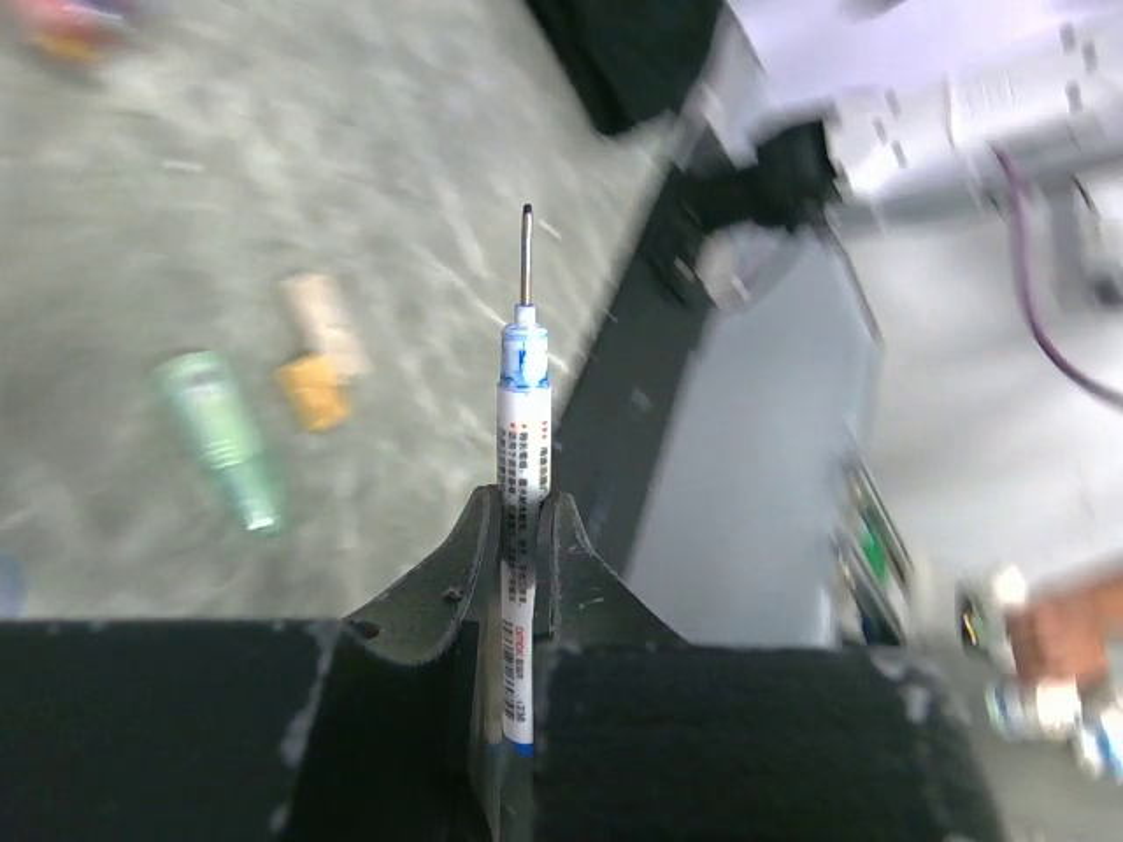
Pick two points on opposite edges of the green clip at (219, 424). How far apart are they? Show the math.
Physical size ≈ 8.1 cm
Edge pixels: (185, 354), (271, 527)
Apparent size = √((271 − 185)² + (527 − 354)²) = 193 px
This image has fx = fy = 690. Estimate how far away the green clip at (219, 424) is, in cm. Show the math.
Distance from the camera = focal length × physical size ÷ apparent size = 690 × 8.1 ÷ 193 = 29.0 cm
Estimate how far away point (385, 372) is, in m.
0.368
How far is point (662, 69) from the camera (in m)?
0.553
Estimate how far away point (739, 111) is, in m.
0.746
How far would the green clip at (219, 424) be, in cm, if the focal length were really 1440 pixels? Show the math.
Distance from the camera = focal length × physical size ÷ apparent size = 1440 × 8.1 ÷ 193 = 60.4 cm
